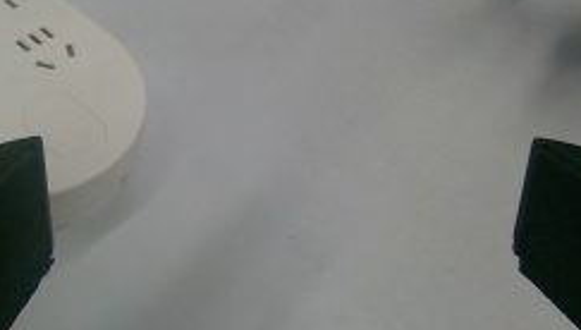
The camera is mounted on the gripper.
[request] Could you estimate how far the spot at column 551, row 32 is from the camera? Give it in mm. Just the number.
[reply] 405
[request] Could you estimate how far the spot at column 488, row 120 is from the camera? Give it in mm. Just the number.
[reply] 327
[request] Could you estimate how far the spot at column 104, row 56 is from the camera? Give it in mm. Just the number.
[reply] 217
